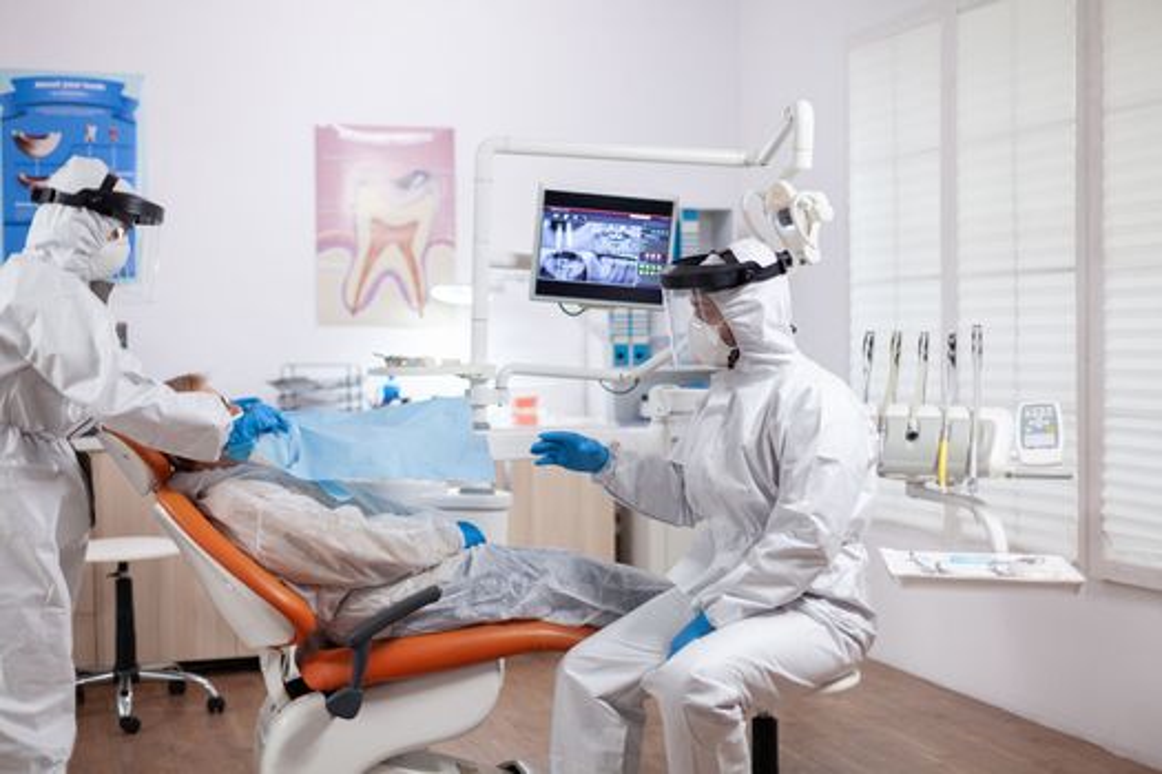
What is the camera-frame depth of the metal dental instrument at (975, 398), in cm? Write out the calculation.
Opposite edges: (978, 323), (972, 494)
Actual span parallel to the image plane ≈ 39.3 cm
Span in pixels = sqrt((978 - 972)^2 + (494 - 323)^2) = 171 px
Focal length ≈ 1260 px
Depth = focal length * actual span / span in pixels = 1260 * 39.3 / 171 = 289.6 cm
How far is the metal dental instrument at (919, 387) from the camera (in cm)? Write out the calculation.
Opposite edges: (927, 331), (911, 443)
Actual span parallel to the image plane ≈ 26.4 cm
Span in pixels = sqrt((927 - 911)^2 + (443 - 331)^2) = 113 px
Depth = focal length * actual span / span in pixels = 1260 * 26.4 / 113 = 294.4 cm
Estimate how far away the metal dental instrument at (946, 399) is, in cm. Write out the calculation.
Opposite edges: (953, 330), (943, 487)
Actual span parallel to the image plane ≈ 36.4 cm
Span in pixels = sqrt((953 - 943)^2 + (487 - 330)^2) = 157 px
Depth = focal length * actual span / span in pixels = 1260 * 36.4 / 157 = 292.1 cm
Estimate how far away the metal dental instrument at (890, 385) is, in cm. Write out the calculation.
Opposite edges: (901, 330), (882, 439)
Actual span parallel to the image plane ≈ 26.3 cm
Span in pixels = sqrt((901 - 882)^2 + (439 - 330)^2) = 111 px
Depth = focal length * actual span / span in pixels = 1260 * 26.3 / 111 = 298.5 cm
